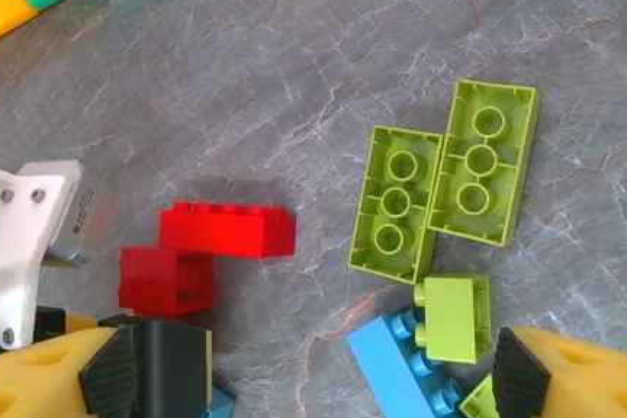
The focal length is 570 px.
Prompt: In the camera's image, would moving the blue brick located at (415, 392) straight to the right head it toward the chunky red block located at (232, 231)?
[A] no
[B] yes
Response: [A] no

Prompt: For an observer opposite the camera and looking at it, does the blue brick located at (415, 392) appear to the right of the chunky red block located at (232, 231)?
[A] yes
[B] no
Response: [B] no

